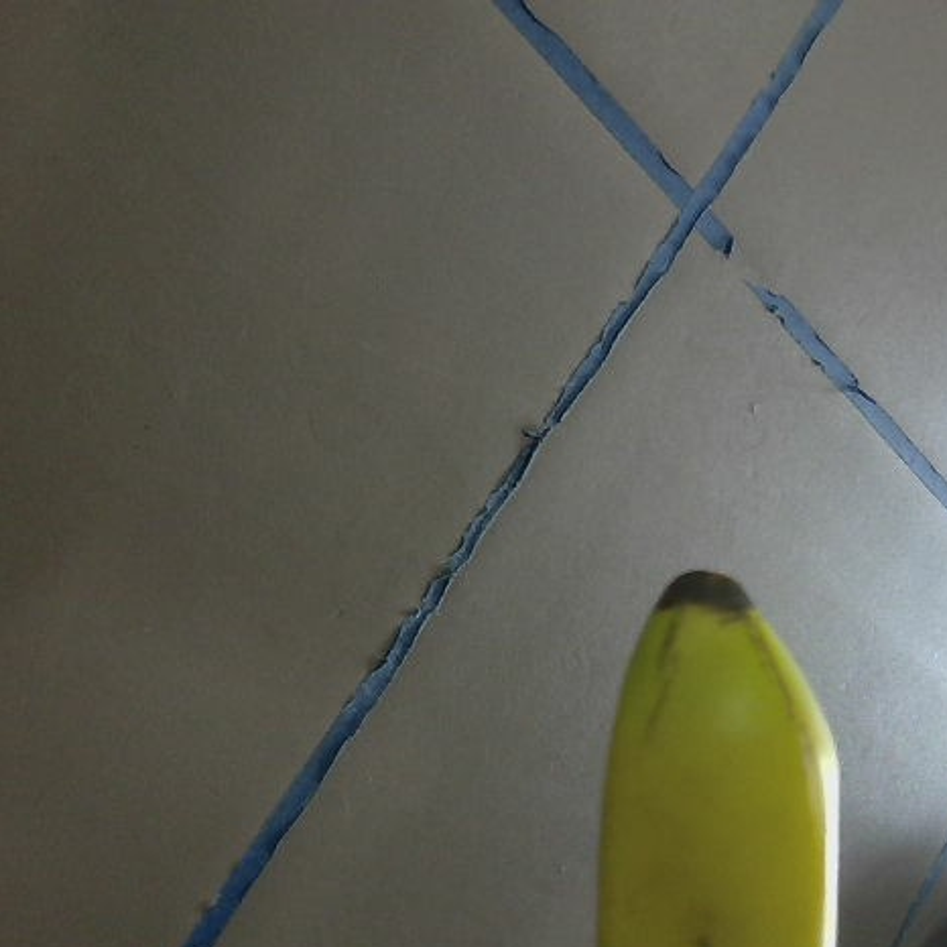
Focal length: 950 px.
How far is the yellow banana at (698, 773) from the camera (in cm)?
13.2
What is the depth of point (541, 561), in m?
0.371
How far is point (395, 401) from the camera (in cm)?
32.5
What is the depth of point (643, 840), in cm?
12.2
